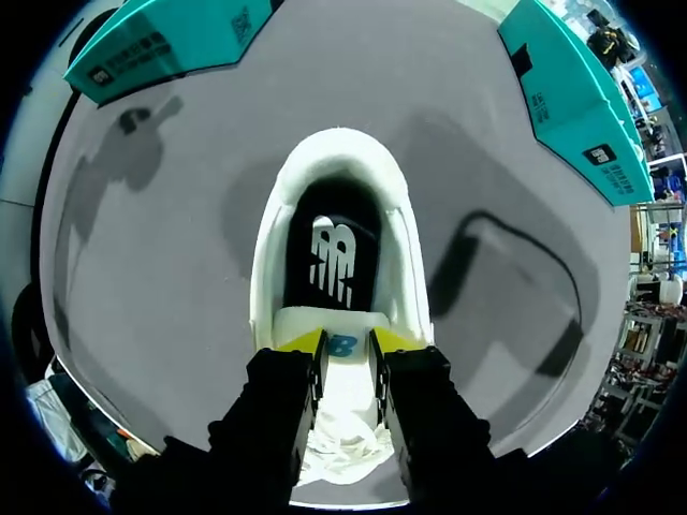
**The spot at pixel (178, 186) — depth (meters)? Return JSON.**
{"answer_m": 0.177}

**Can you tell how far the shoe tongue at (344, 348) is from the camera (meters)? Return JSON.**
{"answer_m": 0.114}

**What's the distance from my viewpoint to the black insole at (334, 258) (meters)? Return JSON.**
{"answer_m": 0.146}

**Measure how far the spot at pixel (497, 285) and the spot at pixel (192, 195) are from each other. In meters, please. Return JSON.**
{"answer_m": 0.320}

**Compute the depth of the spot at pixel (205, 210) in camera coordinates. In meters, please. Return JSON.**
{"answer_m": 0.180}

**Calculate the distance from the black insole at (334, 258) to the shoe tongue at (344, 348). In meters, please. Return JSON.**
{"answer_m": 0.058}

